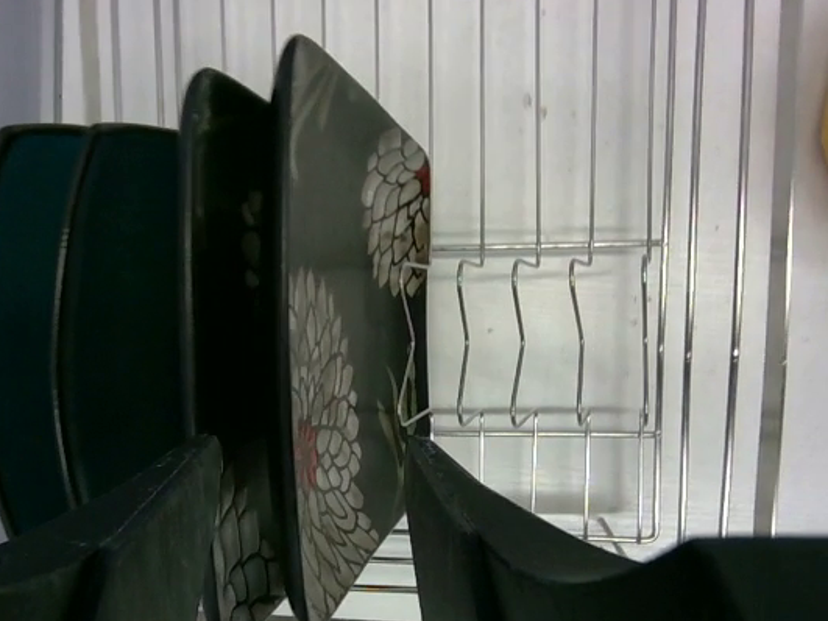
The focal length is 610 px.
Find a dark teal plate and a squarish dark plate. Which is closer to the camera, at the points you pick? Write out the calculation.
Dark teal plate: at (25, 186), depth ≈ 20.4 cm
Squarish dark plate: at (351, 177), depth ≈ 25.9 cm
Comparison: 20.4 < 25.9
Closer to the camera: dark teal plate
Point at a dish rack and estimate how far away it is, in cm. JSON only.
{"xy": [607, 139], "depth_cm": 35.2}
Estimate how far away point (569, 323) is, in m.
0.366
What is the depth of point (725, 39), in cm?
33.8
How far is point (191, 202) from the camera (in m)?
0.177
